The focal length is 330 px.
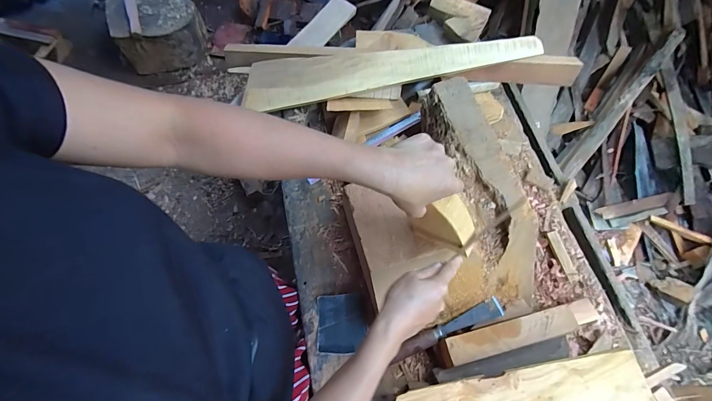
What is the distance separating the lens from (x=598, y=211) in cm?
130.0

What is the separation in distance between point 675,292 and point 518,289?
1004 millimetres

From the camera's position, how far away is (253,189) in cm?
141.0

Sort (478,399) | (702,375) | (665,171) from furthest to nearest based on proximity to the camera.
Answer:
(665,171) → (702,375) → (478,399)

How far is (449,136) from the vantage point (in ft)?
2.18

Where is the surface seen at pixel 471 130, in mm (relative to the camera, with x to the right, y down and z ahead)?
(229, -138, 652)

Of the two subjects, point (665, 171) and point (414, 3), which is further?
point (414, 3)

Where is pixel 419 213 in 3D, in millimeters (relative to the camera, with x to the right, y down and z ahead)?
(75, 16, 391)

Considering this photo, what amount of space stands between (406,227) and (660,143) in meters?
1.50

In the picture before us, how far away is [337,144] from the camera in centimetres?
32.4

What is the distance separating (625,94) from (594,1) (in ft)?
1.50

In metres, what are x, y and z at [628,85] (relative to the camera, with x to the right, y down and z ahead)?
(1.119, -0.472, 1.350)

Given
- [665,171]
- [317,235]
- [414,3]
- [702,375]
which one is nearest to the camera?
[317,235]

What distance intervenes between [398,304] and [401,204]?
124mm

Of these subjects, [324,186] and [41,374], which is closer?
[41,374]

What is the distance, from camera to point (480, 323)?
63.7 cm

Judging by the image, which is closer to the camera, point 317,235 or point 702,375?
point 317,235

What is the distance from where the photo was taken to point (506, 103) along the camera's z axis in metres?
0.89

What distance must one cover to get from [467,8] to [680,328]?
132.0 centimetres

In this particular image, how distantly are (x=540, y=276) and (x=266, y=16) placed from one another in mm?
1706

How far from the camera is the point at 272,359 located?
15.37 inches

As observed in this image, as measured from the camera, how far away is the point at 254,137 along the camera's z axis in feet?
0.97

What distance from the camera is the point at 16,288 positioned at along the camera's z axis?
0.466ft
